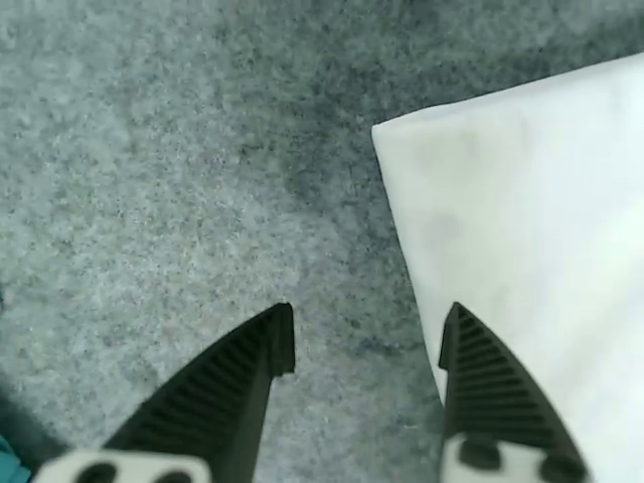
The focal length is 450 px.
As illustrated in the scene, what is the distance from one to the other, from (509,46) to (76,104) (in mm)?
132

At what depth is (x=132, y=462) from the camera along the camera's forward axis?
72 millimetres

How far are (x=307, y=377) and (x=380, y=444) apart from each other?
0.146 feet

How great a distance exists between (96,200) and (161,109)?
3.9 centimetres

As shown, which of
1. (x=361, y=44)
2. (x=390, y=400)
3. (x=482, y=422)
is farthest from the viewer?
(x=390, y=400)

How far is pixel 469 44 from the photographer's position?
13.4 cm

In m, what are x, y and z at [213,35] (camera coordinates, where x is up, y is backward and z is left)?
(0.061, -0.134, 0.031)

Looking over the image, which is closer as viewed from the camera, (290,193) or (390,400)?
(290,193)

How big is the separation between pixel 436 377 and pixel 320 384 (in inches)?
1.75

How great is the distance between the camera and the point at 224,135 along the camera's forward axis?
144mm

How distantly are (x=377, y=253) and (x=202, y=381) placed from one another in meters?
0.08

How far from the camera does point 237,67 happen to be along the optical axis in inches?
5.38

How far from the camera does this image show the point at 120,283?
16.2 centimetres

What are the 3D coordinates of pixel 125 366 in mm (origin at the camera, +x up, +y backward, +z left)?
(-47, -174, 74)

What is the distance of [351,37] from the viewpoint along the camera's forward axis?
0.13m

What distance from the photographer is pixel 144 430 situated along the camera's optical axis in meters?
0.08

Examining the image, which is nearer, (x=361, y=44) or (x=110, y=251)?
(x=361, y=44)

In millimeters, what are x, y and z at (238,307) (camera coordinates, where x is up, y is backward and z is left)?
(-24, -166, 30)

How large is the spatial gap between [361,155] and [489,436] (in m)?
0.09

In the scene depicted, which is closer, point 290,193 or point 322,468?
point 290,193

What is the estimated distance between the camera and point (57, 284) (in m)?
0.16

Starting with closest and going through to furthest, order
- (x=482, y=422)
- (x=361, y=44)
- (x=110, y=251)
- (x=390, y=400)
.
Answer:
(x=482, y=422) → (x=361, y=44) → (x=110, y=251) → (x=390, y=400)

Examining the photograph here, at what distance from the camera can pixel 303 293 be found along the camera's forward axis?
164 millimetres
